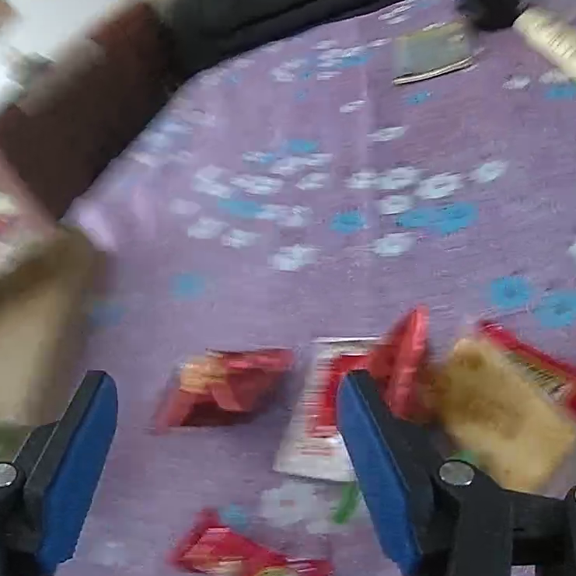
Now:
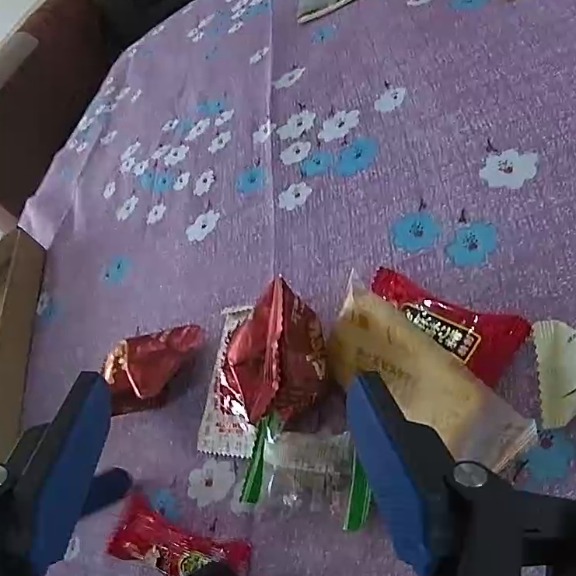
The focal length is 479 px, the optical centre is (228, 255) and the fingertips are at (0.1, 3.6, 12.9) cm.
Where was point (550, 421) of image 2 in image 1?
out of view
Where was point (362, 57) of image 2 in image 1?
[460, 127]
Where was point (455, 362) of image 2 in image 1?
[554, 406]
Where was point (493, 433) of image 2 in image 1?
out of view
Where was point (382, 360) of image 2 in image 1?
[490, 398]
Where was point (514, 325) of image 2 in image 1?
out of view
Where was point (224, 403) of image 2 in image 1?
[311, 427]
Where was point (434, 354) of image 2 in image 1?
[538, 397]
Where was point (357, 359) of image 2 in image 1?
[463, 396]
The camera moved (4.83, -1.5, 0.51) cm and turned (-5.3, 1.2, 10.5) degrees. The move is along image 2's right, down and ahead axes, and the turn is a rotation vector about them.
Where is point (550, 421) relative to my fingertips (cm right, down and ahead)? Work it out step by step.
In image 1: out of view, so can't triangulate
Depth ≈ 11.4 cm
Right of the camera ≈ 9.7 cm
Down from the camera ≈ 5.0 cm
From the fingertips = (right, down, depth) - fingertips = (9.7, 5.0, 11.4) - (0.1, 3.6, 12.9) = (9.6, 1.4, -1.5) cm
Between the fingers? no
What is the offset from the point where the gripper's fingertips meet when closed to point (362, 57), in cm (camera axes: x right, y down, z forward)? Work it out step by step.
In image 1: (460, 127)
Lens distortion: too large to triangulate
Depth ≈ 29.4 cm
Right of the camera ≈ 9.0 cm
Down from the camera ≈ -13.3 cm
From the fingertips = (right, down, depth) - fingertips = (9.0, -13.3, 29.4) - (0.1, 3.6, 12.9) = (8.9, -16.9, 16.5) cm
Between the fingers? no
